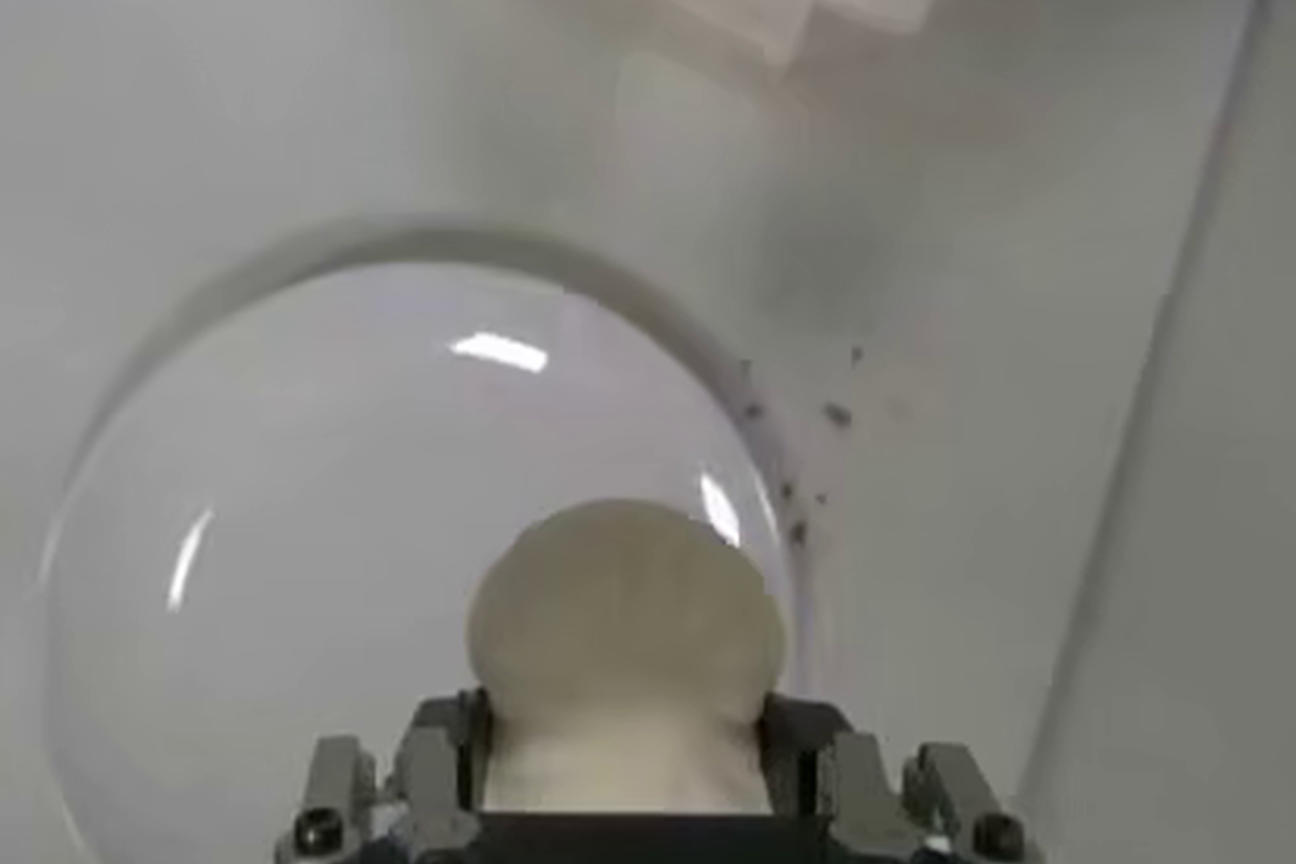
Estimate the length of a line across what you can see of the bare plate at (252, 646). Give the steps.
Real size ~ 29.3 cm
Edges: (62, 792), (658, 339)
Size in pixels = sqrt((658 - 62)**2 + (792 - 339)**2) = 749 px
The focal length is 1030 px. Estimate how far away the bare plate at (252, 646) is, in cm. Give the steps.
Distance = focal length * real size / size in pixels = 1030 * 29.3 / 749 = 40.3 cm
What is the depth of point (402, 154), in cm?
41.9
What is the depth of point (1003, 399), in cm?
47.3
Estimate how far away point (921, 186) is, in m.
0.459
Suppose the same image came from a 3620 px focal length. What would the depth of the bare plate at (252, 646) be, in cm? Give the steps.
Distance = focal length * real size / size in pixels = 3620 * 29.3 / 749 = 141.6 cm
